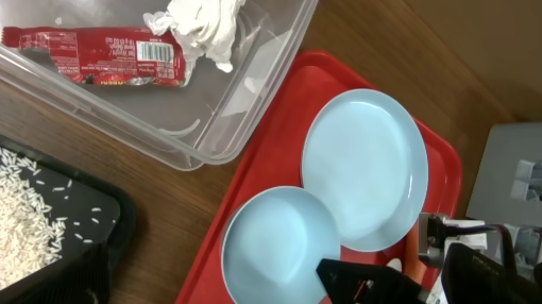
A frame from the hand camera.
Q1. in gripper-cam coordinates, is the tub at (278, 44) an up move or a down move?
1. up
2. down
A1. 1. up

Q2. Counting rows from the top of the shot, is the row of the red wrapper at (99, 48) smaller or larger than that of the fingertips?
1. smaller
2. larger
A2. 1. smaller

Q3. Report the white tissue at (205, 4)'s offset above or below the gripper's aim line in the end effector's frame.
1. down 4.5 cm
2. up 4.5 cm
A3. 2. up 4.5 cm

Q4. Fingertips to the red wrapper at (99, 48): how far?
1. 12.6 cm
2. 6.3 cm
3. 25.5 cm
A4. 3. 25.5 cm

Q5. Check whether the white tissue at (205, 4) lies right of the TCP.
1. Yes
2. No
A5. 2. No

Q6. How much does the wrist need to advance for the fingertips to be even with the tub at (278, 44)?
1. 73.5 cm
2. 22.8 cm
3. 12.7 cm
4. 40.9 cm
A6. 2. 22.8 cm

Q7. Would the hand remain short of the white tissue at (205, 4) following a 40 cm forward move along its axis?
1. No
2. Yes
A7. 1. No

